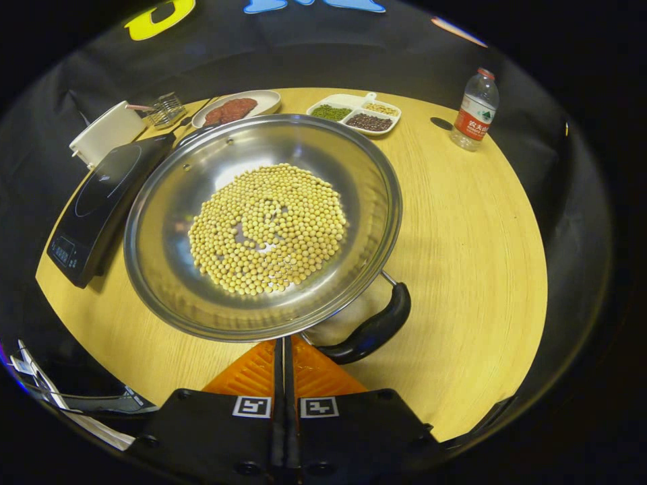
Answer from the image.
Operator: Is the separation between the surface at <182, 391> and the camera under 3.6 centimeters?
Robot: no
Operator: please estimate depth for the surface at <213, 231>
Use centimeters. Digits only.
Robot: 21.1
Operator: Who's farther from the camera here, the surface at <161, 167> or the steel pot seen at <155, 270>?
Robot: surface at <161, 167>
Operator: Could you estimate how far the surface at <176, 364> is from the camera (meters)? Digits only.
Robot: 0.160
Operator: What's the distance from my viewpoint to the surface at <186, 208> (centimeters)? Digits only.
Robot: 21.4
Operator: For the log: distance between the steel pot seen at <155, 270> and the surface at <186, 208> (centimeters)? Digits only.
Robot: 9.8
